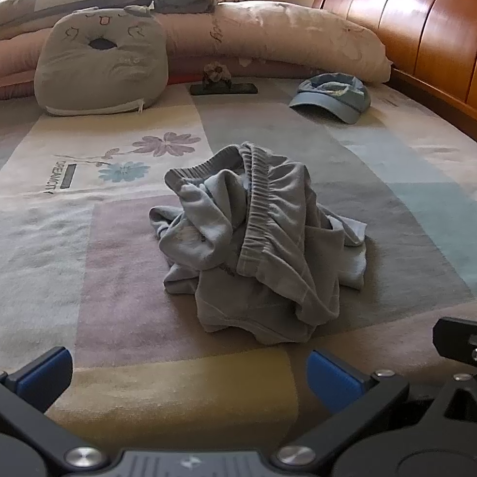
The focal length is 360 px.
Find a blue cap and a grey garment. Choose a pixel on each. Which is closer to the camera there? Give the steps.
Blue cap: pixel (338, 93), depth ≈ 68.8 cm
Grey garment: pixel (262, 256), depth ≈ 24.5 cm
Compare the depths: 24.5 < 68.8
Closer to the camera: grey garment
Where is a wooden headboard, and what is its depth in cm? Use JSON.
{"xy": [435, 14], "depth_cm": 72.2}
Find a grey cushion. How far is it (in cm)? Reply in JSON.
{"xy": [103, 60], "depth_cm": 68.0}
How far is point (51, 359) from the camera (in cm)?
12.4
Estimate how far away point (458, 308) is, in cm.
29.5
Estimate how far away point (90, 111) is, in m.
0.678
